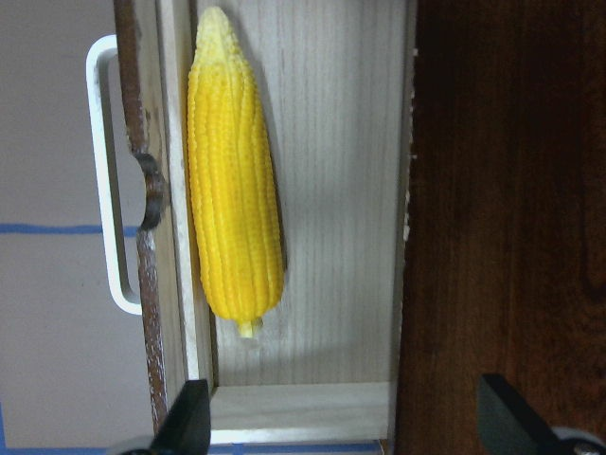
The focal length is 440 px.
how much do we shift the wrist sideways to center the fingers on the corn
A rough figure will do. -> It's 0.05 m to the left.
